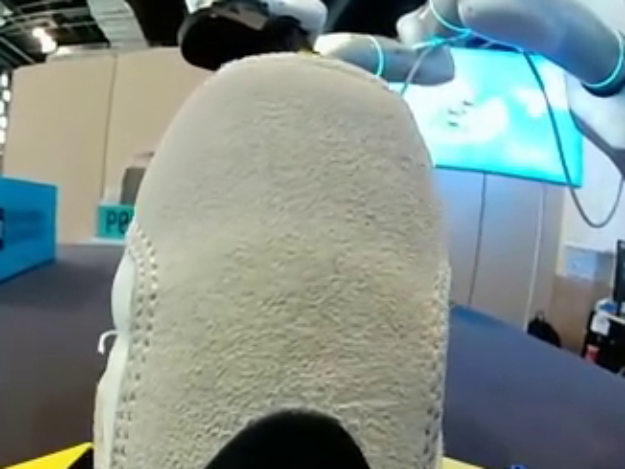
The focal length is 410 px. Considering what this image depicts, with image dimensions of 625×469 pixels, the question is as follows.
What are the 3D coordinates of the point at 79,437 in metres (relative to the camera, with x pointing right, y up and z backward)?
(-0.101, -0.087, -0.139)

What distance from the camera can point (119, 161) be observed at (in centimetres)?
228.1

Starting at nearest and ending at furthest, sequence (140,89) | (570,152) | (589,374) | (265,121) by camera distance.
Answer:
1. (265,121)
2. (589,374)
3. (570,152)
4. (140,89)

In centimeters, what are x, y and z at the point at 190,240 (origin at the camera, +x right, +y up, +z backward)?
(-1.8, -0.1, -6.0)

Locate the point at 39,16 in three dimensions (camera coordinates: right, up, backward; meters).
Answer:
(-4.079, 3.771, -4.734)

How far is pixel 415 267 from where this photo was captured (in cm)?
6.5

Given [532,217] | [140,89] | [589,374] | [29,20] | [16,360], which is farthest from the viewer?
[29,20]

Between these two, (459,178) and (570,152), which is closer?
(570,152)

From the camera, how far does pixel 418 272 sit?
0.065 meters

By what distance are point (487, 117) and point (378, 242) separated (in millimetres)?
2022

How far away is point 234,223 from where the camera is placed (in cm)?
6.1

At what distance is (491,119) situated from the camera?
178.8 centimetres

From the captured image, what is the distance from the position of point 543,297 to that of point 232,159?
10.359ft

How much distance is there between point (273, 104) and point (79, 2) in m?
6.878

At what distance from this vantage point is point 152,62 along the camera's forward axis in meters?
2.262

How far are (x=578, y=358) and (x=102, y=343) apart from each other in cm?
44.3

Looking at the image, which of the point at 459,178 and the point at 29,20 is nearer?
the point at 459,178

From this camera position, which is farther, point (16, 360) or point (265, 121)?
point (16, 360)

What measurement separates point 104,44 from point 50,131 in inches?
179.43

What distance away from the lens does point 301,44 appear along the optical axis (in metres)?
0.354

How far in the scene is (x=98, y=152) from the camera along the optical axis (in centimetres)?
226.2

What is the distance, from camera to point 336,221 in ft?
0.206

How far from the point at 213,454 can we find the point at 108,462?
0.061ft
